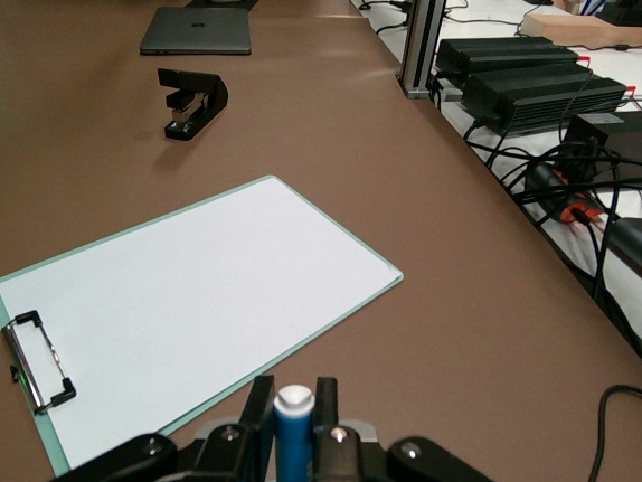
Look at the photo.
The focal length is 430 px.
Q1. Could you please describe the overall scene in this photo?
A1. A brown tabletop holds a clipboard with white paper, a black stapler and a dark, flat device near the top. A black gripper reaches in from the bottom edge, and to the right is a white surface with black electronic boxes and many tangled cables.

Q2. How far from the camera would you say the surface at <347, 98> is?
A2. Approx. 72.9cm

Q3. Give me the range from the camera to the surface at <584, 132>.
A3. Approx. 55.0cm

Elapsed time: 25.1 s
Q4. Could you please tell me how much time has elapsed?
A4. The elapsed time is 25.1 s.

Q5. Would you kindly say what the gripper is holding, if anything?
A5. A blue marker with a white cap

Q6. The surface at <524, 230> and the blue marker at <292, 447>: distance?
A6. Approx. 41.9cm

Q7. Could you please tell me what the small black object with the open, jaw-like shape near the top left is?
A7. A black stapler

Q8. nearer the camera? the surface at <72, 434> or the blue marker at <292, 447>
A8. The blue marker at <292, 447>

